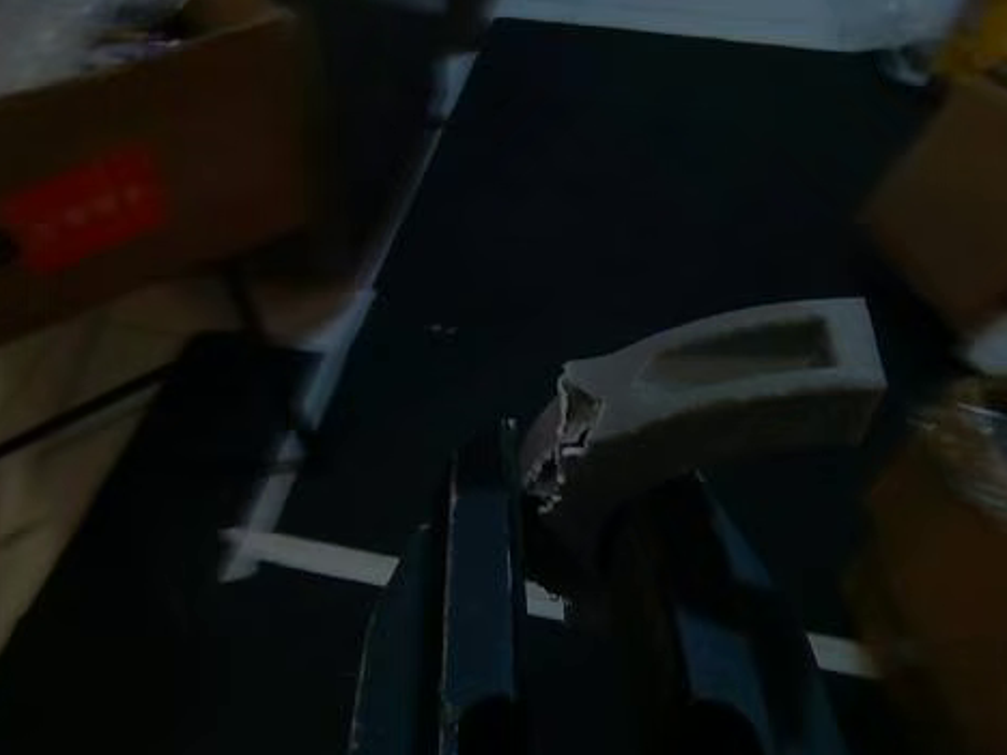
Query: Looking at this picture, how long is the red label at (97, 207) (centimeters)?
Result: 9.3 cm
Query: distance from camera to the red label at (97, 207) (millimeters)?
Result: 566 mm
